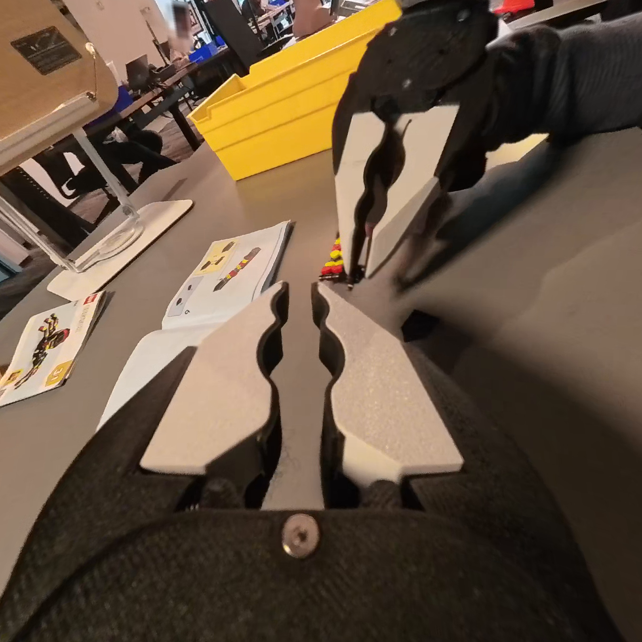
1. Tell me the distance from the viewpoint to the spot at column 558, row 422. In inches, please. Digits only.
5.6
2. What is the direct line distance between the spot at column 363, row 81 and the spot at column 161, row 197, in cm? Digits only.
50.8
